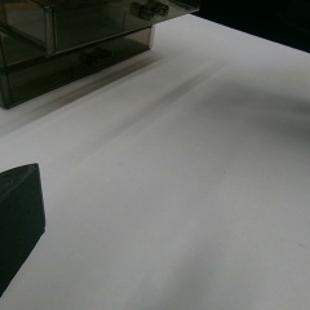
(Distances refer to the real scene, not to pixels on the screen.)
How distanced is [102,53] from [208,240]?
0.243 meters

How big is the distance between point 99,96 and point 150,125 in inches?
2.66

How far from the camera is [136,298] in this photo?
0.150m

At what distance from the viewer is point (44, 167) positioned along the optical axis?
0.680 ft

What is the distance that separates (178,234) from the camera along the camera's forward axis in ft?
0.604

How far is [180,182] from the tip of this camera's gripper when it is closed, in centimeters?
10.7

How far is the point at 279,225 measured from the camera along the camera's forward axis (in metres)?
0.203

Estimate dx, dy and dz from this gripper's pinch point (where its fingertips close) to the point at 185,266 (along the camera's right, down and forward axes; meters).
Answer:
(0.009, 0.060, 0.055)

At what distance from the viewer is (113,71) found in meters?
0.334

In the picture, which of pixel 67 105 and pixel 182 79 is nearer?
pixel 67 105

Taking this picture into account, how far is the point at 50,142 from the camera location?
0.227 meters

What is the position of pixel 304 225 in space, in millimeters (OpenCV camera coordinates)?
(111, 52, 207)

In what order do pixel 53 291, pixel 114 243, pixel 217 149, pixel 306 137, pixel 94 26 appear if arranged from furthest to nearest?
1. pixel 306 137
2. pixel 217 149
3. pixel 94 26
4. pixel 114 243
5. pixel 53 291

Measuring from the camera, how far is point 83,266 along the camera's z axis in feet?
0.519

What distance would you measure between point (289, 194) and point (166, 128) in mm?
122

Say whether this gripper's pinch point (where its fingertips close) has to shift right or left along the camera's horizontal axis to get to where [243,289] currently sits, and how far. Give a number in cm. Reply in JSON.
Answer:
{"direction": "right", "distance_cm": 4.2}

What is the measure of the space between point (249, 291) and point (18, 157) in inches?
7.20

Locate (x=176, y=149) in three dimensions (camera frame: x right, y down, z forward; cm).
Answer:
(1.9, -0.5, 24.8)

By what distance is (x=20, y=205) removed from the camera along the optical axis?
7.2cm

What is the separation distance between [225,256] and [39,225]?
0.429 ft

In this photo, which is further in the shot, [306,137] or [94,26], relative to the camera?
[306,137]

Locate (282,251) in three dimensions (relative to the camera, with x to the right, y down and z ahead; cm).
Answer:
(8.5, 6.5, 18.7)

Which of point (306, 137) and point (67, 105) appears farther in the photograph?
point (306, 137)

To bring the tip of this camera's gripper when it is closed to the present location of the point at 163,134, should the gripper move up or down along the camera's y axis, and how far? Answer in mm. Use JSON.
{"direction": "up", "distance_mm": 26}

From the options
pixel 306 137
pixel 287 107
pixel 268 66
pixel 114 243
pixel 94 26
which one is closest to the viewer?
pixel 114 243

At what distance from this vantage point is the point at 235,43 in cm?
47.9

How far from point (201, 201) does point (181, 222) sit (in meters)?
0.026
